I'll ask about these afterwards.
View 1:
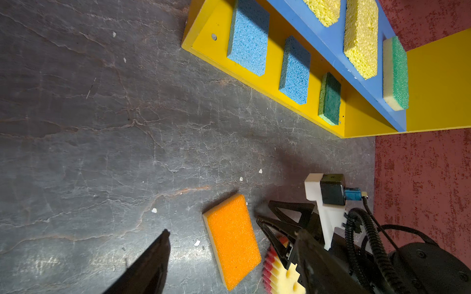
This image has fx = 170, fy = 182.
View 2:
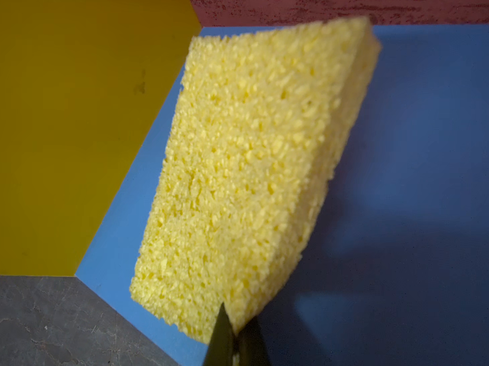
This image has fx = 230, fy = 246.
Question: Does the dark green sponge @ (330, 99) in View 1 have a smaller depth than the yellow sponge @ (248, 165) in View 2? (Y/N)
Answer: N.

